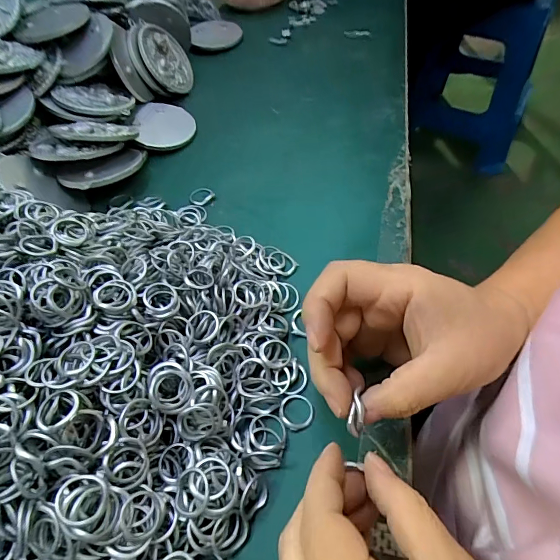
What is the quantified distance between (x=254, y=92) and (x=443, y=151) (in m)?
1.066

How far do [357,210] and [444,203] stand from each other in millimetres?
1089

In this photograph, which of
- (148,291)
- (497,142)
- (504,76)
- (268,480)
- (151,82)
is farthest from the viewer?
(497,142)

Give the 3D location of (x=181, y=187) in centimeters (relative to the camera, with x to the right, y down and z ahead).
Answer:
(-9.3, -8.7, 37.9)

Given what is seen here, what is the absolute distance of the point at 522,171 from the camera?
1.399 metres

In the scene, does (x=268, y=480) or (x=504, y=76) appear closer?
(x=268, y=480)

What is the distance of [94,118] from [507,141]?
4.170ft

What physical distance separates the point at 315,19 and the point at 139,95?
0.908 ft

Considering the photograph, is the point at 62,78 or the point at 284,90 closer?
the point at 62,78

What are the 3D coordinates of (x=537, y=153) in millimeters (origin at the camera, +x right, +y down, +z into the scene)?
(908, -445, 1419)

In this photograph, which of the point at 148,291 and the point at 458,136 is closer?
the point at 148,291

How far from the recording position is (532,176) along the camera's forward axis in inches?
55.92

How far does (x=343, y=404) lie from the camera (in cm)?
19.2

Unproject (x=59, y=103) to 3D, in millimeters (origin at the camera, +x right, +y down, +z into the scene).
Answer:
(-204, -163, 374)

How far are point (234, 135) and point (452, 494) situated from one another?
373mm

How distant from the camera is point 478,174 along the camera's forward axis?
1.280 metres

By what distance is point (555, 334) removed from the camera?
19.5 centimetres

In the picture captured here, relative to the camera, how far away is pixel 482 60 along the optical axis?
1404 millimetres

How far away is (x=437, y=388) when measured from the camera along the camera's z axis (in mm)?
188

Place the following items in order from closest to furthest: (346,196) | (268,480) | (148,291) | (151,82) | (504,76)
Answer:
(268,480), (148,291), (346,196), (151,82), (504,76)

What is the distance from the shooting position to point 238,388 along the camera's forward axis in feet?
0.790

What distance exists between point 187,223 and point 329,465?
234mm

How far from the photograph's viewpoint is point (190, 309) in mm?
260
